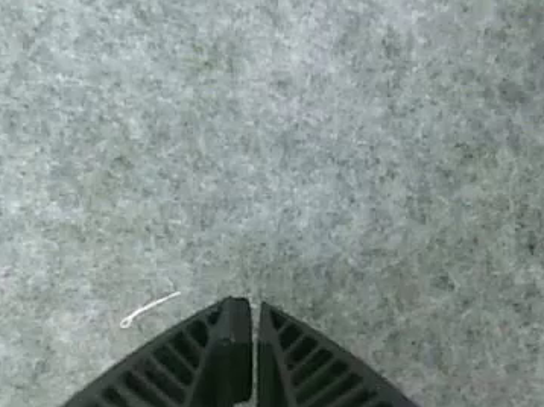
The spot at pixel (x=55, y=388) sits 0.134 meters from the camera.
Along the camera's viewing axis, the spot at pixel (x=98, y=81) is 0.139 meters out.
Out of the spot at pixel (x=268, y=337) and the spot at pixel (x=228, y=97), the one further from the camera is the spot at pixel (x=228, y=97).
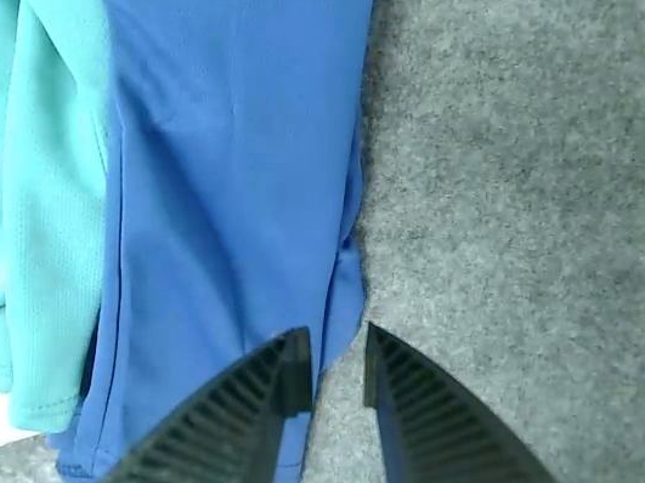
The blue shirt located at (x=236, y=165) sits 0.183 meters from the camera.
Along the camera's viewing axis, the spot at pixel (x=290, y=222) is 0.197 meters out.
Out of the spot at pixel (x=78, y=107) and the spot at pixel (x=400, y=272), the one further from the camera is the spot at pixel (x=400, y=272).
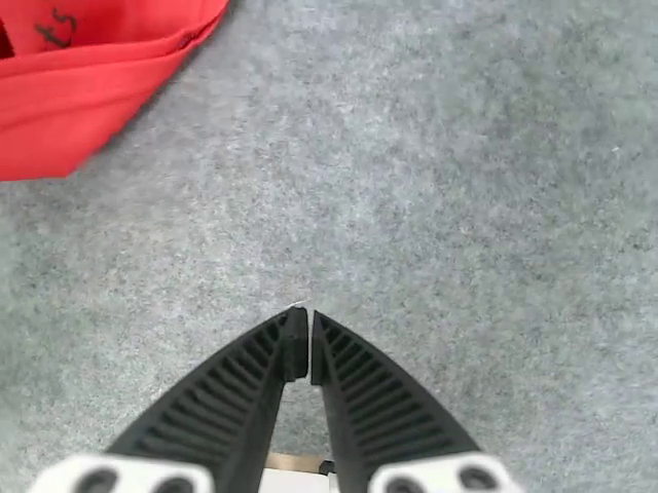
The red shirt located at (x=82, y=92) sits 0.190 meters from the camera.
Along the camera's viewing axis, the spot at pixel (x=480, y=404) is 0.266 meters out.
Out of the spot at pixel (x=30, y=225) and the spot at pixel (x=275, y=330), the one further from the camera is the spot at pixel (x=30, y=225).
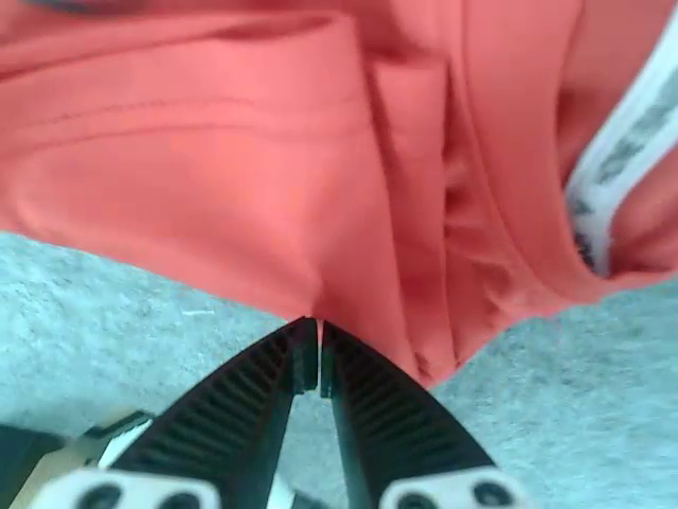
The spot at pixel (x=442, y=143) sits 0.114 meters from the camera.
Along the camera's viewing axis, the red shirt located at (x=213, y=160) is 0.130 meters out.
Out of the spot at pixel (x=11, y=435) and the spot at pixel (x=354, y=422), the one further from the camera is the spot at pixel (x=11, y=435).
